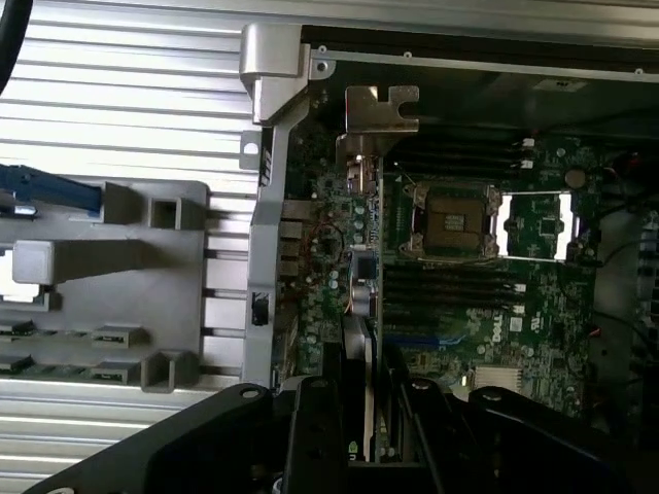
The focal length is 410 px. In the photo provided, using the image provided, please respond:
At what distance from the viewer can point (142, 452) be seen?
3.11 inches

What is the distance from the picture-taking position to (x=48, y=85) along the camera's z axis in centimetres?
40.9

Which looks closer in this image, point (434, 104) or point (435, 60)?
point (435, 60)

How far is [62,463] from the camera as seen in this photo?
41.1 centimetres

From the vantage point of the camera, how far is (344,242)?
0.387m

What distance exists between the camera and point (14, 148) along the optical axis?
0.411 metres

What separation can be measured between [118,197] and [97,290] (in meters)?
0.099

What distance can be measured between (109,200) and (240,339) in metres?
0.181

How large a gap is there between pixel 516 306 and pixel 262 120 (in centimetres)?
27.9

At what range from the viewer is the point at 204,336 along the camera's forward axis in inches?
16.20

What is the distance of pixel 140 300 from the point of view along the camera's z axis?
40.3 cm

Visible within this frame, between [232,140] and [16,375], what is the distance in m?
0.307

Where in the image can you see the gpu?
(360, 300)

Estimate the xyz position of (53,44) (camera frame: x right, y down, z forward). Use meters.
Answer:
(-0.280, -0.210, 0.406)

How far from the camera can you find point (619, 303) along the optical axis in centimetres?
39.7

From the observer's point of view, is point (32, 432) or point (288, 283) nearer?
point (288, 283)

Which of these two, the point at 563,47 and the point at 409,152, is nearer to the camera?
the point at 563,47

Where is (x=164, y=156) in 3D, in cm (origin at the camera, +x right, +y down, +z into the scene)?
(-16.7, -9.6, 40.9)
